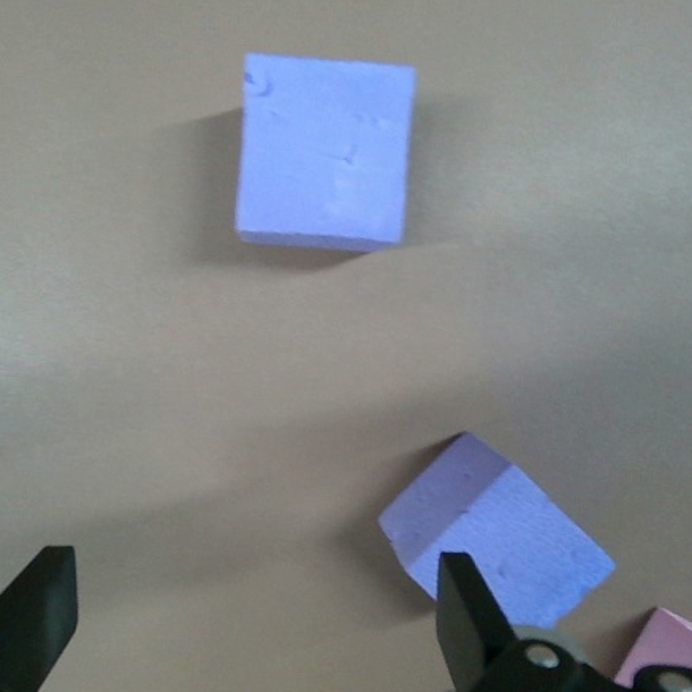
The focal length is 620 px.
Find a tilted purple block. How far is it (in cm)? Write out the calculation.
Position in the image: (498, 529)
Opposite edges: (417, 476), (561, 617)
Size in pixels = sqrt((561 - 417)^2 + (617 - 476)^2) = 202 px
Physical size: about 8.0 cm
Distance from the camera = focal length * physical size / size in pixels = 620 * 8.0 / 202 = 24.6 cm
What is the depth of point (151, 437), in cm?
28.1
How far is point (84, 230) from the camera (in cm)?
27.2
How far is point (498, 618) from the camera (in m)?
0.119
